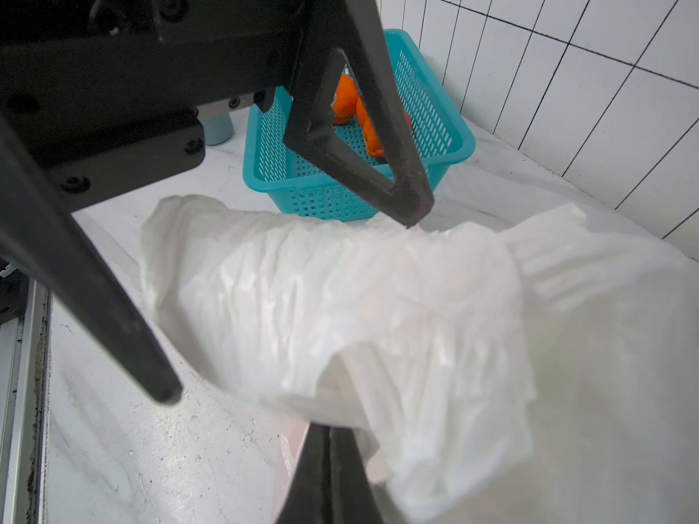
The range from the camera to point (65, 61) is 6 cm.
Between point (255, 31) and point (259, 472), the greater distance from the camera belongs to point (259, 472).
For point (40, 434) versus point (587, 60), the deeper object is point (587, 60).
Relative to the camera, point (600, 108) sits at a depth of 39 cm.
From the lens, point (602, 46) is about 36 cm away.
